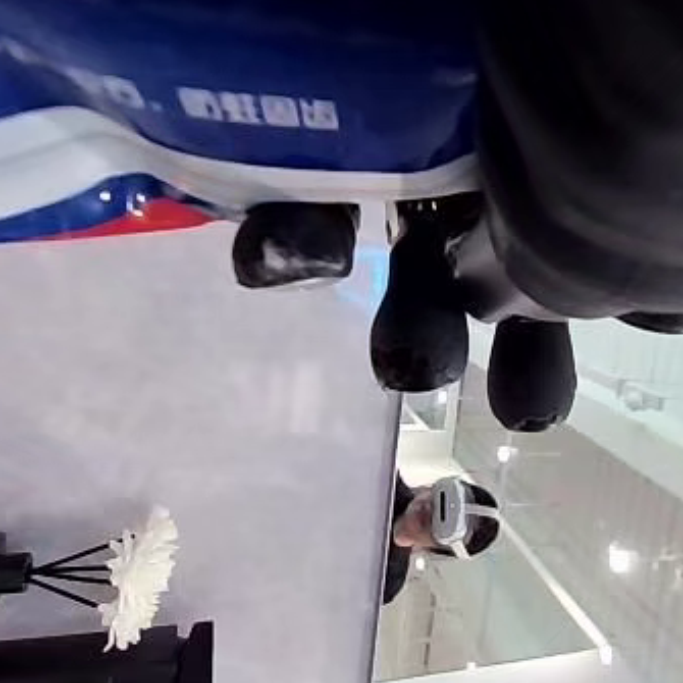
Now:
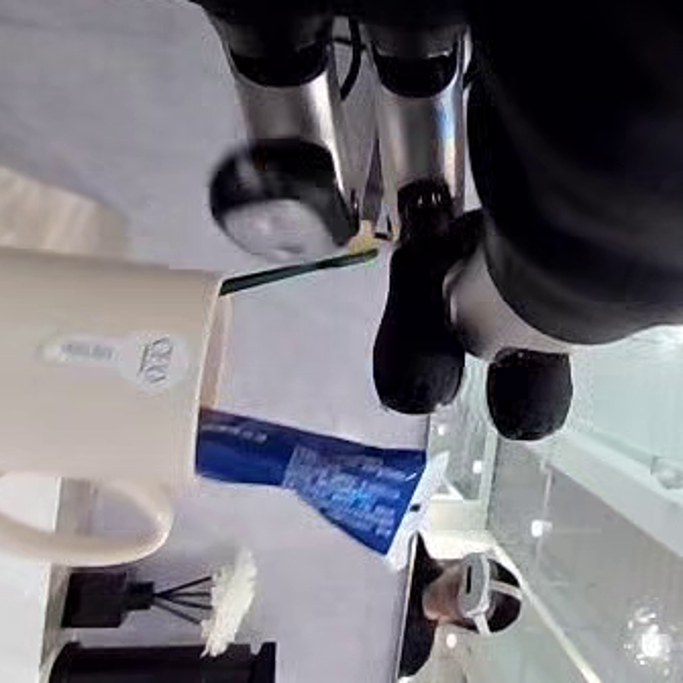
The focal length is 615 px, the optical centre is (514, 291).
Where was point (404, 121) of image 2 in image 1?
moved
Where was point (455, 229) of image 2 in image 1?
moved
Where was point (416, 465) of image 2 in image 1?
moved
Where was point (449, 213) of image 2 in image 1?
moved
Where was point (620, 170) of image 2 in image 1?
on the gripper
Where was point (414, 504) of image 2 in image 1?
moved
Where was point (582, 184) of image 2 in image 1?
on the gripper
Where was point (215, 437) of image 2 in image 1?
moved
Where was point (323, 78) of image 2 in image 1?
moved
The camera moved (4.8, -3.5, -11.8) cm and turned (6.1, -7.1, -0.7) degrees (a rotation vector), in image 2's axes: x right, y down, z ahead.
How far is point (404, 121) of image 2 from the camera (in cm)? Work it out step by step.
Same point in image 1: it moved, so can't triangulate
Depth ≈ 14.1 cm
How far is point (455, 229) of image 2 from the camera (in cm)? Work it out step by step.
Same point in image 1: it moved, so can't triangulate
Depth ≈ 13.8 cm
